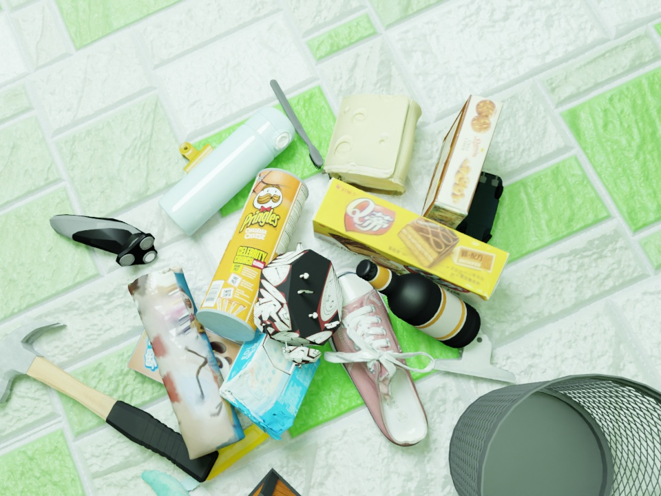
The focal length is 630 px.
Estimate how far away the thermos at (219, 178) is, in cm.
86.3
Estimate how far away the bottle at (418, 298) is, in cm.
76.2
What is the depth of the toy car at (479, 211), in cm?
83.5
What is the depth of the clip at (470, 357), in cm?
81.5
